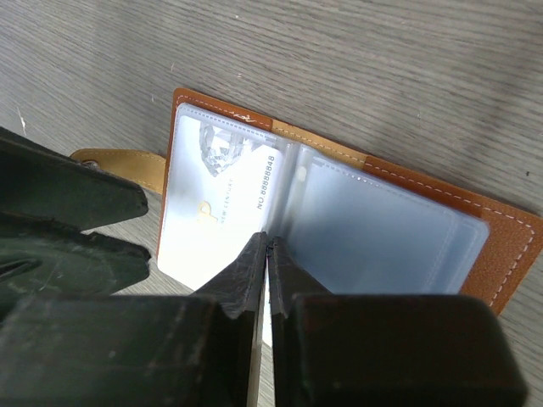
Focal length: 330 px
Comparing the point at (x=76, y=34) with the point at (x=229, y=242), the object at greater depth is the point at (x=76, y=34).
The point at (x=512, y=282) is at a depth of 10.2 cm.
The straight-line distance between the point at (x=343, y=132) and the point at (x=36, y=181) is 12.7 cm.
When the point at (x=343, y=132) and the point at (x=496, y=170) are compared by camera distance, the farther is the point at (x=343, y=132).
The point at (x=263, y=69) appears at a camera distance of 13.8 cm.
